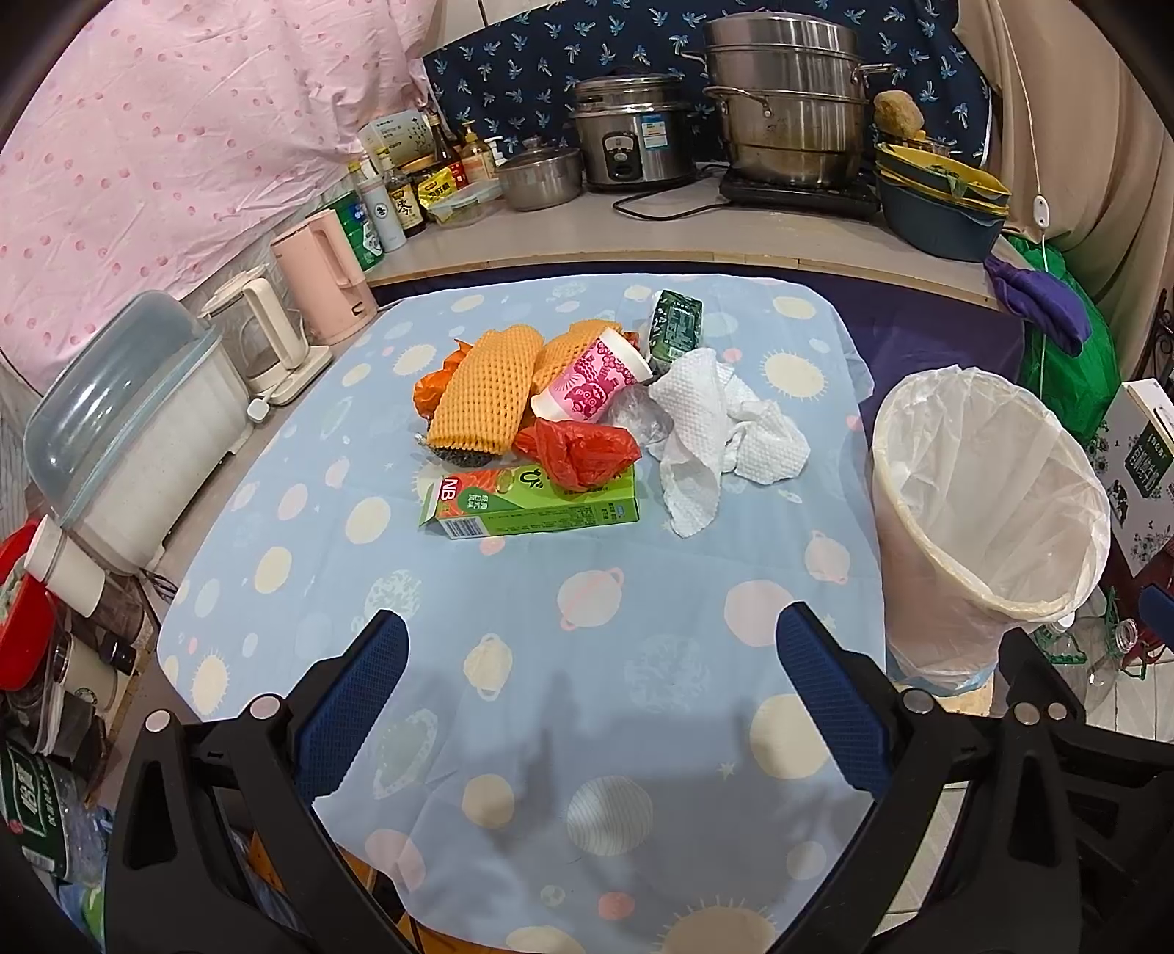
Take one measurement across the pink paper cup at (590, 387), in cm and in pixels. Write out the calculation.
Real span ≈ 4.1 cm
Opposite edges: (569, 364), (606, 405)
Span in the image = sqrt((606 - 569)^2 + (405 - 364)^2) = 55 px
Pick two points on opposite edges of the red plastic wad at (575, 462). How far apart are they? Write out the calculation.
Real span ≈ 4.7 cm
Opposite edges: (572, 493), (579, 421)
Span in the image = sqrt((579 - 572)^2 + (493 - 421)^2) = 72 px
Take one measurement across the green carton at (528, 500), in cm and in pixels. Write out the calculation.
Real span ≈ 5.0 cm
Opposite edges: (525, 465), (531, 533)
Span in the image = sqrt((531 - 525)^2 + (533 - 465)^2) = 68 px
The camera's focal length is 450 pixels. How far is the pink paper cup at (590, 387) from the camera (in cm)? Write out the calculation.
Depth = focal length * real span / span in the image = 450 * 4.1 / 55 = 33.5 cm
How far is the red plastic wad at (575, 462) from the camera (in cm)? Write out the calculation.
Depth = focal length * real span / span in the image = 450 * 4.7 / 72 = 29.4 cm
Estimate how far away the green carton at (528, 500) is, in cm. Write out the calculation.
Depth = focal length * real span / span in the image = 450 * 5.0 / 68 = 33.1 cm
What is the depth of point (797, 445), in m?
0.314
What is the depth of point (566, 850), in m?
0.182
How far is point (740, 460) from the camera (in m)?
0.327
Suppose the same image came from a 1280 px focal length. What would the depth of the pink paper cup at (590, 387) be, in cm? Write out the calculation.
Depth = focal length * real span / span in the image = 1280 * 4.1 / 55 = 95.4 cm
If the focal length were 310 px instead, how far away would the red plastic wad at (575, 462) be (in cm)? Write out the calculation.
Depth = focal length * real span / span in the image = 310 * 4.7 / 72 = 20.2 cm
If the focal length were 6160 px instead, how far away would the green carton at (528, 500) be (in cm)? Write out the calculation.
Depth = focal length * real span / span in the image = 6160 * 5.0 / 68 = 452.9 cm
